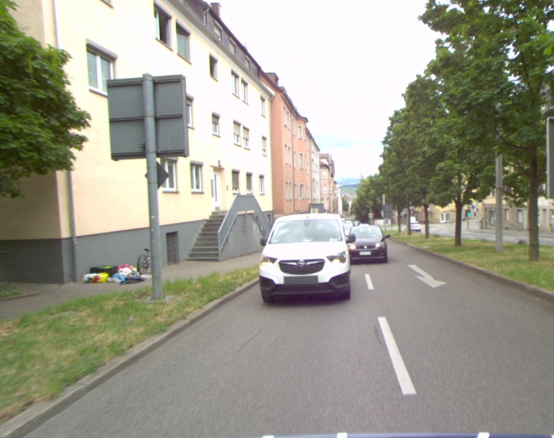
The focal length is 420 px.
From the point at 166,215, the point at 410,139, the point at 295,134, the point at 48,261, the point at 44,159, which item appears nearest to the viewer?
the point at 44,159

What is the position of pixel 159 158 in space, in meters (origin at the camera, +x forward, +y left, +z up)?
(8.56, 2.15, 1.15)

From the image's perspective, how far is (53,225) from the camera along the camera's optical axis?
36.7 ft

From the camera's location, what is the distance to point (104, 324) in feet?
22.9

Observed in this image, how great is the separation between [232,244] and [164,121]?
37.1 feet

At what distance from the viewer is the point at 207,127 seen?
20320 millimetres

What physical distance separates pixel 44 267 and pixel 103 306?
379cm

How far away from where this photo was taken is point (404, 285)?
10.1 m

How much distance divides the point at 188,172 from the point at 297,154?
22958mm

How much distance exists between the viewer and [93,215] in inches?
490

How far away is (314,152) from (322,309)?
167 ft

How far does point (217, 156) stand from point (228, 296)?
42.0 feet

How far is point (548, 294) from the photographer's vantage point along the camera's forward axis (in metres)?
7.08

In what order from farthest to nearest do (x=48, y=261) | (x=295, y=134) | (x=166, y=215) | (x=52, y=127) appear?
(x=295, y=134), (x=166, y=215), (x=48, y=261), (x=52, y=127)

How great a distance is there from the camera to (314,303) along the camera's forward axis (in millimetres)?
8709

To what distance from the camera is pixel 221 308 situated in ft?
27.9

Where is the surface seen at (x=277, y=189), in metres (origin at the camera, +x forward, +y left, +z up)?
(32.41, -0.39, 2.22)

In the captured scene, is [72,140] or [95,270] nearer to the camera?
[72,140]

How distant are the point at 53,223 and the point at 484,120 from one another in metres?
11.8

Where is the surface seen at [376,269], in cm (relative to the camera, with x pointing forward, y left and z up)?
(1400, -349, -171)

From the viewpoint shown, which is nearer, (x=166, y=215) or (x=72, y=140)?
(x=72, y=140)

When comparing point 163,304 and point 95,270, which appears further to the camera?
point 95,270

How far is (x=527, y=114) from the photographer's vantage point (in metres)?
9.59
